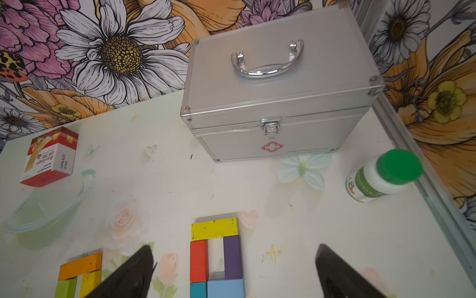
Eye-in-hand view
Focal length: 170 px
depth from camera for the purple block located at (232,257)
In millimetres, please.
289
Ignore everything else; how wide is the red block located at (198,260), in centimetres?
3.3
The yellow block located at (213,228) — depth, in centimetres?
31.4
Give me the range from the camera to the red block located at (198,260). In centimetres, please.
29.8
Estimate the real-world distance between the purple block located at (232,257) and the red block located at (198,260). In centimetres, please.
6.3
